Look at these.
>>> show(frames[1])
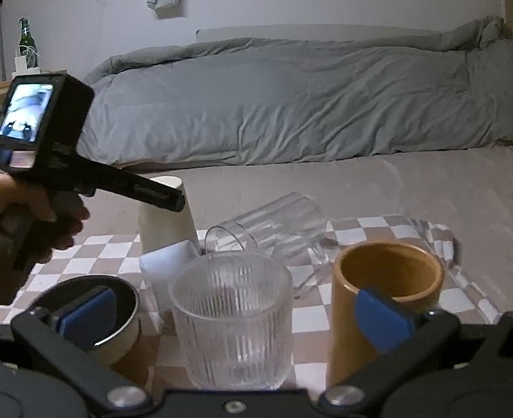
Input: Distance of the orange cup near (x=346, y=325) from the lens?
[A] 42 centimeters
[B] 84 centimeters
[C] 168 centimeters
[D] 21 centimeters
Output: D
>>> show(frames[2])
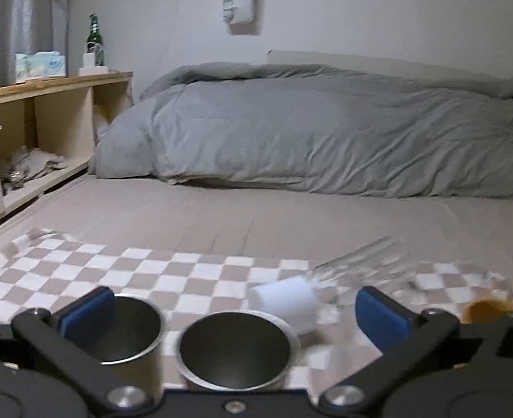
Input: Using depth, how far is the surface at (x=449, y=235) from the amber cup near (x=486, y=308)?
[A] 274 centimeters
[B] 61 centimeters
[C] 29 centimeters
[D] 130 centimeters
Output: B
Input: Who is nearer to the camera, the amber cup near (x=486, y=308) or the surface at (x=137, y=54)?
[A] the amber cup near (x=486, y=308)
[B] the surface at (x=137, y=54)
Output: A
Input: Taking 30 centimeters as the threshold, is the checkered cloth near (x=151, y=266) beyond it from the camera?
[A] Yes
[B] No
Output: A
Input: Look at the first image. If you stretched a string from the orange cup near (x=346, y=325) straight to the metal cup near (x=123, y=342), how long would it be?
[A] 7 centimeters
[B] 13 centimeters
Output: B
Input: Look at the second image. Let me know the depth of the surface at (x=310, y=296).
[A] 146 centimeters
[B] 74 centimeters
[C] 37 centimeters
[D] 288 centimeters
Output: C
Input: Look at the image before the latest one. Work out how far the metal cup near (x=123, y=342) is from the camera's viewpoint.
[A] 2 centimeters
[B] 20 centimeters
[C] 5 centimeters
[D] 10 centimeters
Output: B
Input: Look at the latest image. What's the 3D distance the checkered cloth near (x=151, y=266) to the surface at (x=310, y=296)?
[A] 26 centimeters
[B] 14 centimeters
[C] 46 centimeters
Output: A
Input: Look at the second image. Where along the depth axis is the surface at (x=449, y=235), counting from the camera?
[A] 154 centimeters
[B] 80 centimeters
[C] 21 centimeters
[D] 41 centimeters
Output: B
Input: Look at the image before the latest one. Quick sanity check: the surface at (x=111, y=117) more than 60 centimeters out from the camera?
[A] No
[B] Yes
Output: B
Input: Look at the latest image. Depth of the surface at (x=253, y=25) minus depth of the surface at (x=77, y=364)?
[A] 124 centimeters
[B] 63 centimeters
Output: A
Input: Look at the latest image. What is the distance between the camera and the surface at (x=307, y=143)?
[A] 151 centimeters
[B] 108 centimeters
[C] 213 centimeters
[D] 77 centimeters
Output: B
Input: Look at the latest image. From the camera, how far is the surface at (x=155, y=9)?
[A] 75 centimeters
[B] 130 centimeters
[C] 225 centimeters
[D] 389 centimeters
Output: B
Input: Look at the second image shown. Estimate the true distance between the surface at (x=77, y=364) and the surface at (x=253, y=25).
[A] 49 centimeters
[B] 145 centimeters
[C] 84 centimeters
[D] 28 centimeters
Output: B
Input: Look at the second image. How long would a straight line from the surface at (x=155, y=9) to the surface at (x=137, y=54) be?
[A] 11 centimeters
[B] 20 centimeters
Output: B
